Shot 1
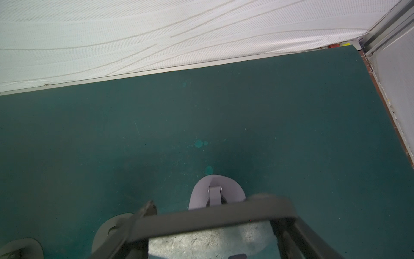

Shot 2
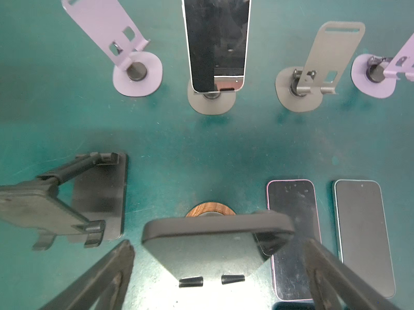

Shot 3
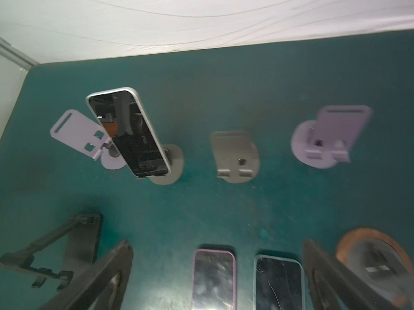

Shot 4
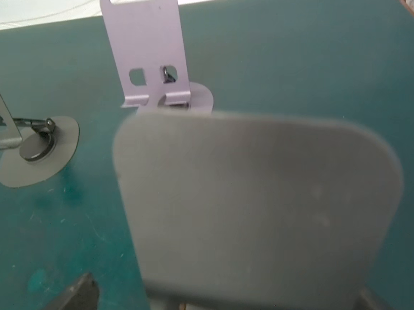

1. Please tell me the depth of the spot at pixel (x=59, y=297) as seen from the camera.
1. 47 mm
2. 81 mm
2
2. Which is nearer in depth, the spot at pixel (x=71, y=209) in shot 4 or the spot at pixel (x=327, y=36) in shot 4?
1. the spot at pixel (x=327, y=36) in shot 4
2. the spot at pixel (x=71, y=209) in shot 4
2
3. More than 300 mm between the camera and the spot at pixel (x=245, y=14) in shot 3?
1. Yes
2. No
1
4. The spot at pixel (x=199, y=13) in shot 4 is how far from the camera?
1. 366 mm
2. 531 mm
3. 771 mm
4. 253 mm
1
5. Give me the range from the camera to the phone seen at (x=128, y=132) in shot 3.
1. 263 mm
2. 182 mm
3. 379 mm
1
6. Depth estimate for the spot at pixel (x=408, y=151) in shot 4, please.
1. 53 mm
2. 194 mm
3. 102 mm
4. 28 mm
2
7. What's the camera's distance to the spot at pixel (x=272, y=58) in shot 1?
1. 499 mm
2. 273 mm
2
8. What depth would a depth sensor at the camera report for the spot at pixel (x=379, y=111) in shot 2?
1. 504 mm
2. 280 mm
2
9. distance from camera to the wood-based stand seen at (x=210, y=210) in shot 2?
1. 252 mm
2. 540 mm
1
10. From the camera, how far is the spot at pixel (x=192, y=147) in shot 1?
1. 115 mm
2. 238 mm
2
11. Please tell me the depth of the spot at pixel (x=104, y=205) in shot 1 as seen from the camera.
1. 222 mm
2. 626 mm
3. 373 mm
1
